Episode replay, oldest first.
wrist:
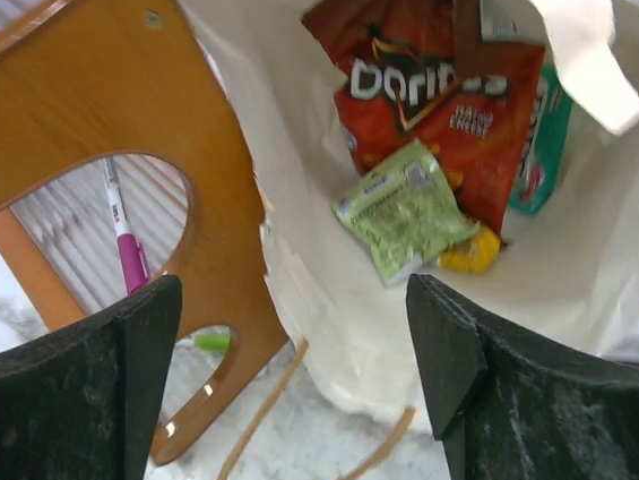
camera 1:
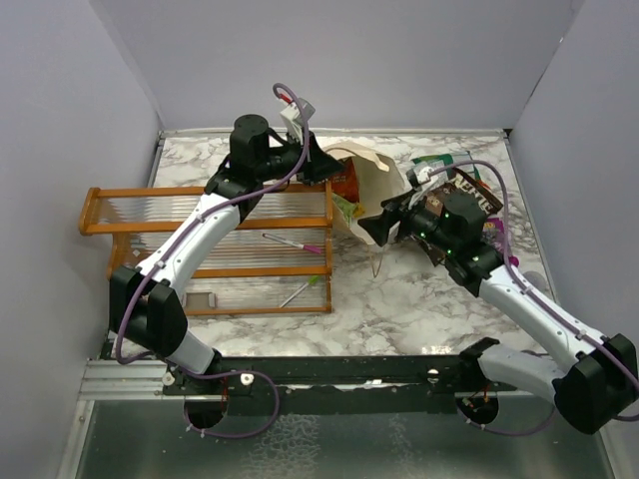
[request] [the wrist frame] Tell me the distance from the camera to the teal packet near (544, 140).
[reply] Around 37.9 centimetres.
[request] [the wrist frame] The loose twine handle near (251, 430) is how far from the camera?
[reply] Its depth is about 35.4 centimetres.
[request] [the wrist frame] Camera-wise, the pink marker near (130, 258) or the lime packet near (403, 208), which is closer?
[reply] The pink marker, it seems.
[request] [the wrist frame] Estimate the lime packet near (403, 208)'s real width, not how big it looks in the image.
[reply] roughly 8.2 centimetres
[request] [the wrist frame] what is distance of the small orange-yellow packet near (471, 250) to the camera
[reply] I'd estimate 32.6 centimetres.
